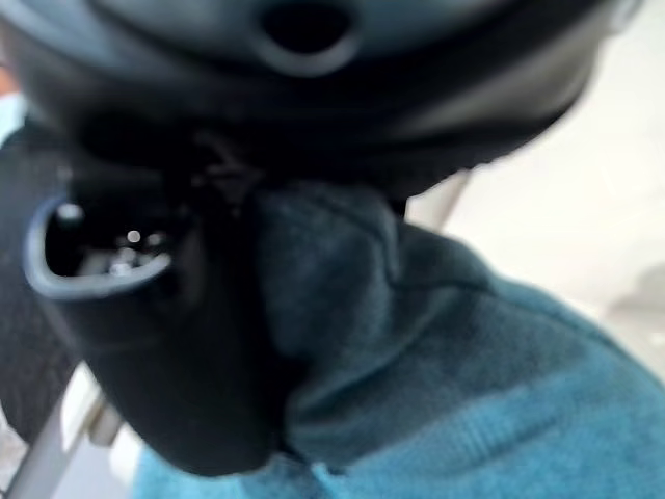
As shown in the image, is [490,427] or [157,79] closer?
[157,79]

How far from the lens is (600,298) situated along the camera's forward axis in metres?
0.30

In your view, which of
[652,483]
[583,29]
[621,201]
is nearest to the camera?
[583,29]

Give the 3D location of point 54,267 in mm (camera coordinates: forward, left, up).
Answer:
(64, 56, -1)

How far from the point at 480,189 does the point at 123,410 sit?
55.1cm

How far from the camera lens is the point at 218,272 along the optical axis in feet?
0.22

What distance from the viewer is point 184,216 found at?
6.3cm

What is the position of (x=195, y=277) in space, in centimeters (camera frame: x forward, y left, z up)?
(6.2, 2.7, -0.3)

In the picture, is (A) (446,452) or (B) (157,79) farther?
(A) (446,452)

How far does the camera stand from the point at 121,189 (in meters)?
0.06

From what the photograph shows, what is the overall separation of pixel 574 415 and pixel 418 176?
69 mm

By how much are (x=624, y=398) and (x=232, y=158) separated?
10.7 centimetres

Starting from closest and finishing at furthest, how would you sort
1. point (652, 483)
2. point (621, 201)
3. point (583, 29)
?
point (583, 29) < point (652, 483) < point (621, 201)

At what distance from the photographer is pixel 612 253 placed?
12.04 inches

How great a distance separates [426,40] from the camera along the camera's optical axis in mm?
44

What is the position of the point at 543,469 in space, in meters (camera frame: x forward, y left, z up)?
(0.076, -0.051, -0.050)

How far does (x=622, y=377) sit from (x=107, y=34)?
125mm

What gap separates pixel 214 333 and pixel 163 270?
18mm

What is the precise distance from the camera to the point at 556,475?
7.5 centimetres

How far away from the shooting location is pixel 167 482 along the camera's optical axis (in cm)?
10.2

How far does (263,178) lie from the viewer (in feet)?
0.22

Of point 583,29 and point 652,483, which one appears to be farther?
point 652,483

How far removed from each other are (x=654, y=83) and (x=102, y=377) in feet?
1.78
